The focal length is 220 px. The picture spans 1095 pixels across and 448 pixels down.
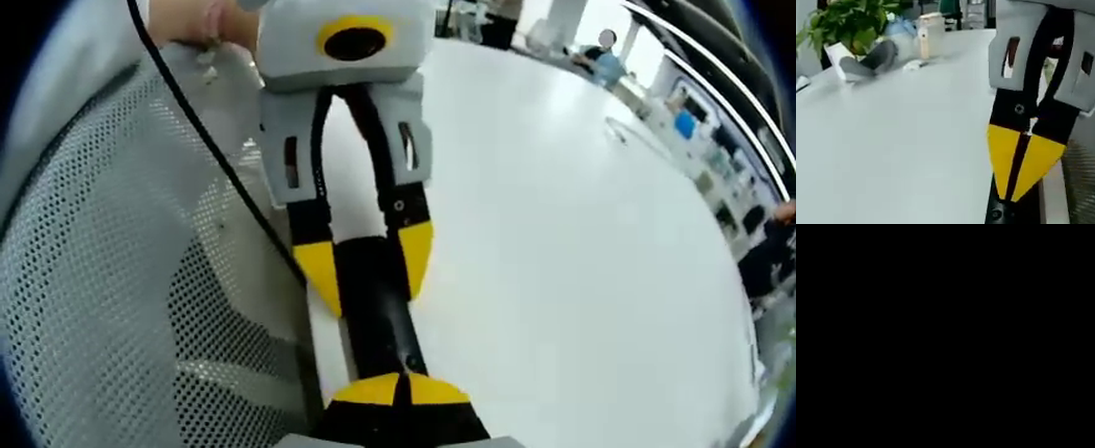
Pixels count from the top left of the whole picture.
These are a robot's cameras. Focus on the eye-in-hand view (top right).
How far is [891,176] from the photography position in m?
0.209

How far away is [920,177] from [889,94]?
0.270 m

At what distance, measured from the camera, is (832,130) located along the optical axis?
1.124 ft

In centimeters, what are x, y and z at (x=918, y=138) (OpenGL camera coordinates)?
(-3.3, -3.0, -26.5)

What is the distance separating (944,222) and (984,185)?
0.049m

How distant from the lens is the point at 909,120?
31.2 centimetres

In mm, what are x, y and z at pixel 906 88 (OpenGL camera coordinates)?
(-80, 50, -447)

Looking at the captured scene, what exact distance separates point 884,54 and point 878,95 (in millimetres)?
226

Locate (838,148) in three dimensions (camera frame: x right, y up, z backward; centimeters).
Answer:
(-15.4, -4.0, -28.4)

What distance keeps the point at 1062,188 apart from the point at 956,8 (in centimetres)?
170.6

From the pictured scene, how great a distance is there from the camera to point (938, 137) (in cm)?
25.8

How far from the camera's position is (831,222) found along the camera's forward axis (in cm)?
16.8

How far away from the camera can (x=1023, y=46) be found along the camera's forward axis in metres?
0.118

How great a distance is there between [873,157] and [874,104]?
176 mm

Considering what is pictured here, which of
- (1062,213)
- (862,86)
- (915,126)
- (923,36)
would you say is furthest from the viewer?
(923,36)

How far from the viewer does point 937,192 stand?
0.179 meters

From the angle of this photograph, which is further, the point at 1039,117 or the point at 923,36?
the point at 923,36

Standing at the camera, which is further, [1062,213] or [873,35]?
[873,35]

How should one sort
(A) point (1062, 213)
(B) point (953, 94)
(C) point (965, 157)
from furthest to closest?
(B) point (953, 94) > (C) point (965, 157) > (A) point (1062, 213)

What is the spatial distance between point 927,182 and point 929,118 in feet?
0.415

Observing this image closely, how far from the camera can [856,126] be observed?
33.4 cm

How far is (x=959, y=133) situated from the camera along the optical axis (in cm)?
25.7

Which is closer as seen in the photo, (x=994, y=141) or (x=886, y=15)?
(x=994, y=141)
